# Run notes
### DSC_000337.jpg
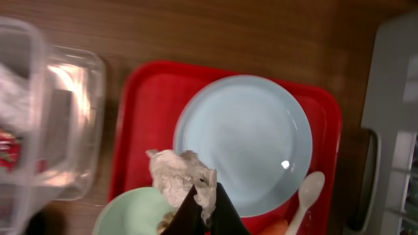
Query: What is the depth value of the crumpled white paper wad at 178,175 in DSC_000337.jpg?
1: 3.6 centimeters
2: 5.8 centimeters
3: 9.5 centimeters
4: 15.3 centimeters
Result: 3
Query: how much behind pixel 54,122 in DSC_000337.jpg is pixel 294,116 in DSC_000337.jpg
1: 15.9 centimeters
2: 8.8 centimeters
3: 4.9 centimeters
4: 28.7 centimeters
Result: 2
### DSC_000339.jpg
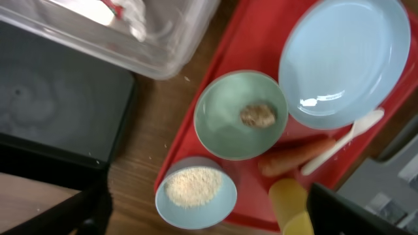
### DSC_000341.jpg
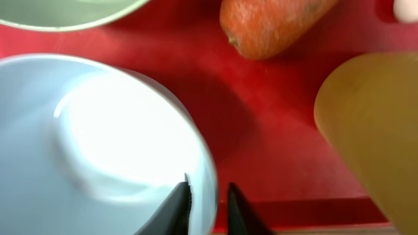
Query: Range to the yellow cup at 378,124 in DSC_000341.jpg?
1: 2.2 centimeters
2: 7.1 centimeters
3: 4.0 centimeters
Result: 2
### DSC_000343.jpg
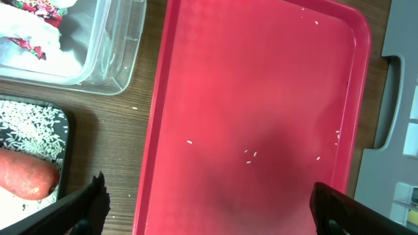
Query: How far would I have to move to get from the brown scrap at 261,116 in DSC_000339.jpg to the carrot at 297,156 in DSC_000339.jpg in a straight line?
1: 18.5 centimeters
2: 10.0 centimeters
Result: 2
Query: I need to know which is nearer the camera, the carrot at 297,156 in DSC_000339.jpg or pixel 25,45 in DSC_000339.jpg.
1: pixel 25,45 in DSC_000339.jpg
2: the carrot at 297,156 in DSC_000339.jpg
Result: 1
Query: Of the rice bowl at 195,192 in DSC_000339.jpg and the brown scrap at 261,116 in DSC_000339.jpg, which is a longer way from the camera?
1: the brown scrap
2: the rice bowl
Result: 2
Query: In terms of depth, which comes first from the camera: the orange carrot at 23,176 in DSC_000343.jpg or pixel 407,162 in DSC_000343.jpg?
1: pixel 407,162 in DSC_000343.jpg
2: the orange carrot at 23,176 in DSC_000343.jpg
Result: 2
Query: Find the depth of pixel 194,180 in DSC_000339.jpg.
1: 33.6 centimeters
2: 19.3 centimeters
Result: 1
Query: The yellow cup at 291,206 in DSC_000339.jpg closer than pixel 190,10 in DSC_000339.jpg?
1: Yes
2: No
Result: 2
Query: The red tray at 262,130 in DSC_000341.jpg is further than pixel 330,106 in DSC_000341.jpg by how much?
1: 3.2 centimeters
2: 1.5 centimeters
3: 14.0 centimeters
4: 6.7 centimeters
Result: 1
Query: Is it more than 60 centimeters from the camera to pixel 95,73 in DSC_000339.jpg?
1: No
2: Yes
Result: 1
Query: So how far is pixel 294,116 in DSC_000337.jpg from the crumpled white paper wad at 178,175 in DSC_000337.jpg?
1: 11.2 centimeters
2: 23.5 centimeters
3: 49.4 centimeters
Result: 2
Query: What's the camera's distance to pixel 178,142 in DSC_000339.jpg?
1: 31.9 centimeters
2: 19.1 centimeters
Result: 1
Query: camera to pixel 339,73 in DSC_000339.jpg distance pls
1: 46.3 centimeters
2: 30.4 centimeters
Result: 2
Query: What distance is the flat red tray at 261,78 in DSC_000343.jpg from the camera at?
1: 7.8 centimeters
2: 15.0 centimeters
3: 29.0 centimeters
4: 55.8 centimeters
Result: 3
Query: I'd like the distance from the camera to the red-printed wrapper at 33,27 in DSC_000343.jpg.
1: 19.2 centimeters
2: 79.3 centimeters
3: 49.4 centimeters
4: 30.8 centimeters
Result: 1
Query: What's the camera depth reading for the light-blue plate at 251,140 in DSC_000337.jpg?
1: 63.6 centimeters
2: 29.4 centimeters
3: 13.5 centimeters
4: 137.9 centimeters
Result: 2
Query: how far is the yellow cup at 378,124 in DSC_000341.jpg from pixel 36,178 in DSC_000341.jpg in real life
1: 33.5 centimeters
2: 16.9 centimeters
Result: 2
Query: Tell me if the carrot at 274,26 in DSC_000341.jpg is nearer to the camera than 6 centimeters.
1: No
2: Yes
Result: 1
